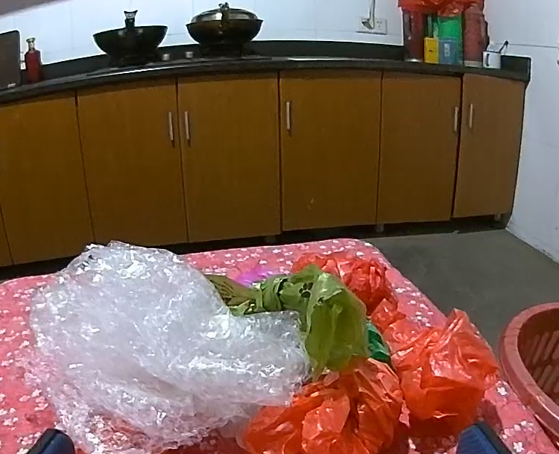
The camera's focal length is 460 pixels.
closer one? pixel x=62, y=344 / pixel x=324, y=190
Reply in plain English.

Pixel x=62, y=344 is nearer.

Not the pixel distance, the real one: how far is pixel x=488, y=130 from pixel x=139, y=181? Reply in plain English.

I get 4.9ft.

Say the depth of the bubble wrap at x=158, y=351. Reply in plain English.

It's roughly 0.8ft from the lens.

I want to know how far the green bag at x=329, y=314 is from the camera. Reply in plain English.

It's 0.8ft away.

